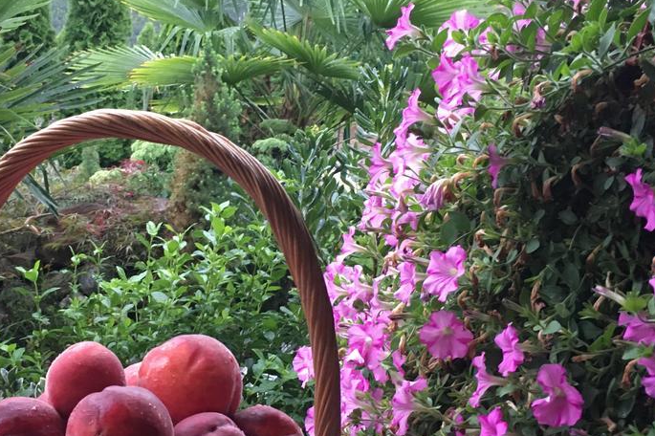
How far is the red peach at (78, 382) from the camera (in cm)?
84.6
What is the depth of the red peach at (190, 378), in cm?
85.9
